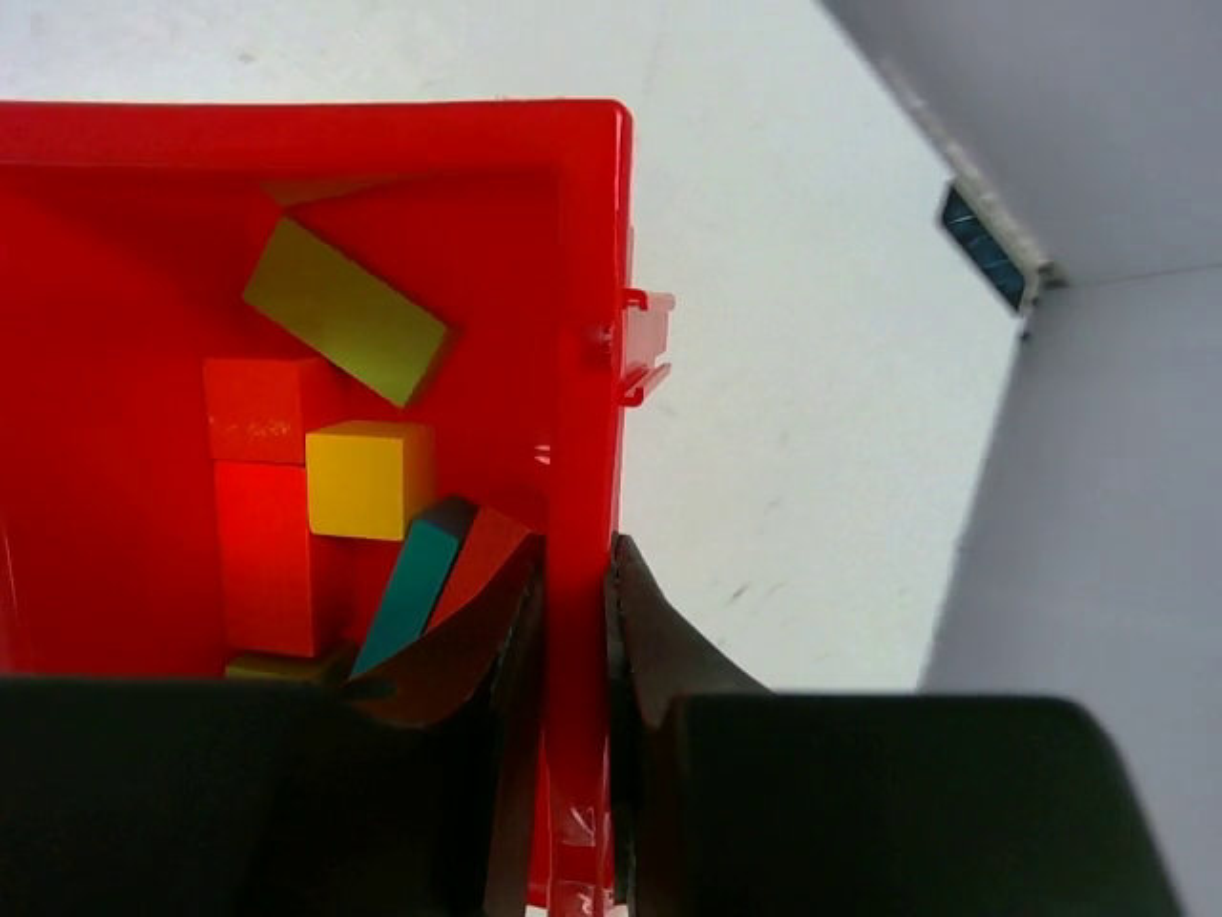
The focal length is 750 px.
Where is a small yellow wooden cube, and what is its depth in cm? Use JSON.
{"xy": [367, 469], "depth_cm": 16.9}
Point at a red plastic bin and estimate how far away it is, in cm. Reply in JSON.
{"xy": [138, 209], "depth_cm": 14.5}
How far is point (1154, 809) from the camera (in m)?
0.39
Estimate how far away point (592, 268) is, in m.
0.11
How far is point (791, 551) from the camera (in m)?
0.38
